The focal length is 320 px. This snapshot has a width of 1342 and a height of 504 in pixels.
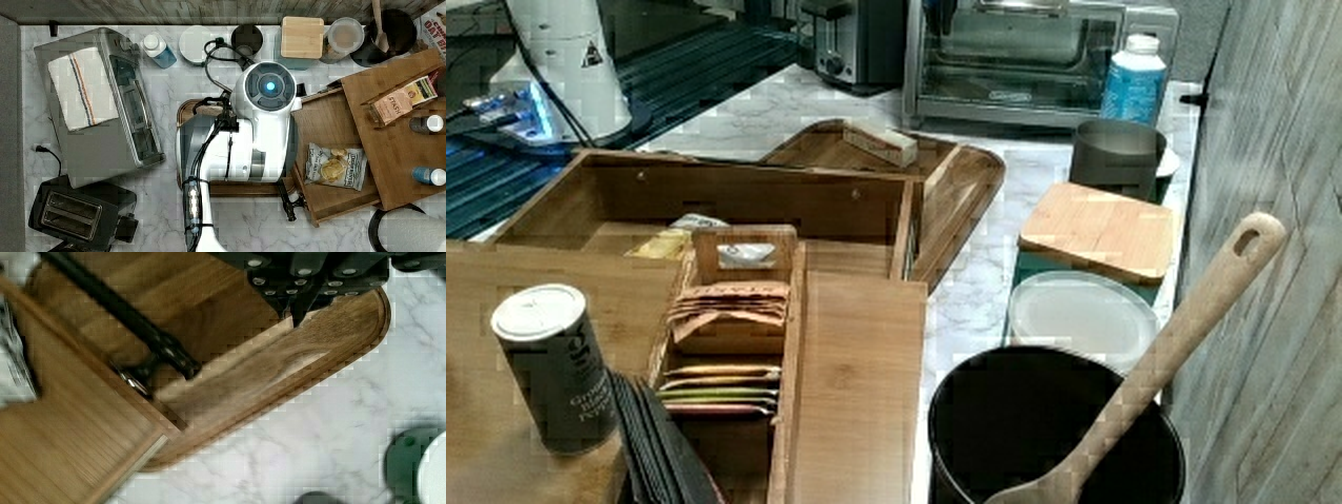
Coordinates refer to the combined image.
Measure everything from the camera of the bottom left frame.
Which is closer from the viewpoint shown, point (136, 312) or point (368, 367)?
point (136, 312)

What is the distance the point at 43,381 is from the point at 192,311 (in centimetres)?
18.9

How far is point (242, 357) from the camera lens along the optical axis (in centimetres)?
40.2

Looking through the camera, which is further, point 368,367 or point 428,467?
point 368,367

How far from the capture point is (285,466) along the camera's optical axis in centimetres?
40.4

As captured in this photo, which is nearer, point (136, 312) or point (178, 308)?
point (136, 312)

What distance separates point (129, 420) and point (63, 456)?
8.1cm

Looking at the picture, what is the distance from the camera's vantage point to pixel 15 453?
14.19 inches

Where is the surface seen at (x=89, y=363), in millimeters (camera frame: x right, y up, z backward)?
(-124, 10, -293)

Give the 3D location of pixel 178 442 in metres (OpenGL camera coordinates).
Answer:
(-0.059, -0.080, -0.384)

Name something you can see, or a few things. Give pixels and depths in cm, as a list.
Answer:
- handle [121, 310]: 33.3 cm
- rounded serving tray [316, 346]: 40.7 cm
- drawer [79, 430]: 36.6 cm

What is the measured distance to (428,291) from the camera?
0.433 meters

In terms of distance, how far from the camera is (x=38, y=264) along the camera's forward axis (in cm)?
39.9

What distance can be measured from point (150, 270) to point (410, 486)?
1.308ft

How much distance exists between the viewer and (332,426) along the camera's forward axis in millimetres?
411

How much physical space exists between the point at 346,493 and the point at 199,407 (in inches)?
8.39

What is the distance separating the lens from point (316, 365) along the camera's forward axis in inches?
15.90

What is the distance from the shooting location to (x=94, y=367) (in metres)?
0.292
